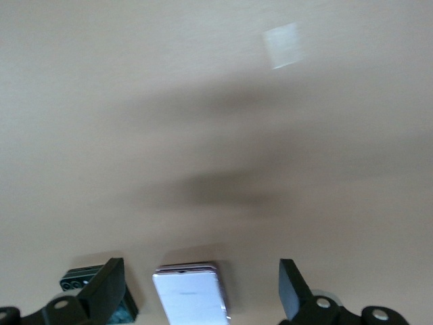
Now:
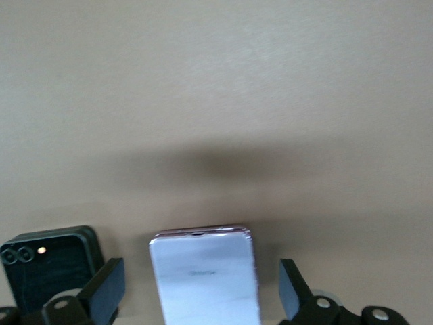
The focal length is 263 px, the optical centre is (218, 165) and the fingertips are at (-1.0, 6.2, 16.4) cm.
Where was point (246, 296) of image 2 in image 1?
[216, 305]
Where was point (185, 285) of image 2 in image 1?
[178, 301]
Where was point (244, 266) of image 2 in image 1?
[213, 290]
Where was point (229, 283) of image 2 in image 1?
[205, 299]
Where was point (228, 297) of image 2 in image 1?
[205, 306]
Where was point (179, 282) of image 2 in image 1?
[174, 298]
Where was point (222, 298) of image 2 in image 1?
[202, 307]
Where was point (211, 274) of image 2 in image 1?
[194, 294]
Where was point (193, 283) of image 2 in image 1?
[183, 300]
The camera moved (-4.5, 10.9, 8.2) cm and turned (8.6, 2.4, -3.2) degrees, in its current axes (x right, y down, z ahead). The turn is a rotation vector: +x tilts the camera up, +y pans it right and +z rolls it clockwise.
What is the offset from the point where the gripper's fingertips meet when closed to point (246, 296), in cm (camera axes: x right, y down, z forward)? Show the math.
In image 1: (216, 305)
Lens distortion: small
With the camera's turn undone = (216, 305) rotated by (-8.6, -2.4, 3.2) degrees = (194, 360)
Shift in y = 360 - 296 = 64 px
Pixels from centre = 360 - 165 = 195 px
Depth = (focal length × move down - pixels from centre × move ahead) / shift = (263 × 10.9 - 195 × 8.2) / 64 = (2866.7 - 1599) / 64 = 1267.7 / 64 = 19.8 cm
Right of the camera = (x - centre x) × depth / focal length = (246 - 218) × 19.8 / 263 = 2.1 cm
Down from the camera = (y - centre y) × depth / focal length = (296 - 165) × 19.8 / 263 = 9.9 cm
Offset = (right, down, depth) - fingertips = (2.1, 9.9, 19.8) - (-1.0, 6.2, 16.4) = (3.1, 3.7, 3.4) cm
Would closing now pinch that exact spot? no
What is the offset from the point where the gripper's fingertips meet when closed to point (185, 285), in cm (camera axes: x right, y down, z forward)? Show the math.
In image 1: (178, 301)
Lens distortion: small
With the camera's turn undone = (178, 301) rotated by (-8.6, -2.4, 3.2) degrees = (153, 354)
Shift in y = 354 - 285 = 69 px
Pixels from centre = 354 - 165 = 189 px
Depth = (focal length × move down - pixels from centre × move ahead) / shift = (263 × 10.9 - 189 × 8.2) / 69 = (2866.7 - 1549.8) / 69 = 1316.9 / 69 = 19.1 cm
Right of the camera = (x - centre x) × depth / focal length = (185 - 218) × 19.1 / 263 = -2.4 cm
Down from the camera = (y - centre y) × depth / focal length = (285 - 165) × 19.1 / 263 = 8.7 cm
Offset = (right, down, depth) - fingertips = (-2.4, 8.7, 19.1) - (-1.0, 6.2, 16.4) = (-1.4, 2.5, 2.7) cm
Would closing now pinch that exact spot? no
